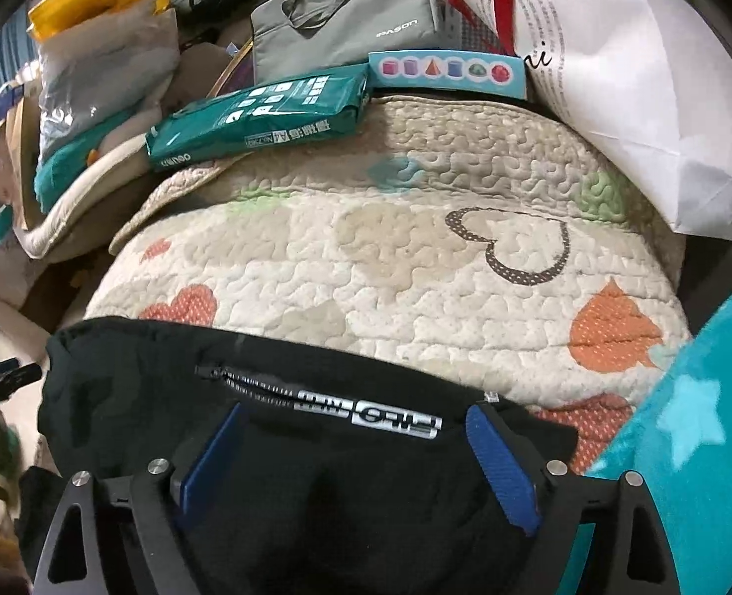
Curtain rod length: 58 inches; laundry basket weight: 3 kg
Q1. Can you tell how far the white printed logo strip at x=391, y=416 is from the camera? In cm, please.
A1. 14.9

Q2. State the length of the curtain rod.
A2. 58 inches

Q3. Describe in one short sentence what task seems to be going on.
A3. The gripper seems to be handling or arranging a black garment on a quilted surface.

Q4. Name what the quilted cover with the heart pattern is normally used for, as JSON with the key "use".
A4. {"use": "covering a seat or bed to protect it and make it more comfortable"}

Q5. The zipped pocket at x=227, y=371 or the quilted cover at x=386, y=274, which one's closer?
A5. zipped pocket

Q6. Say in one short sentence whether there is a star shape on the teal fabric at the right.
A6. Yes, there is a pale star on the teal fabric.

Q7. the depth at the surface at x=586, y=177? In cm, please.
A7. 26.7

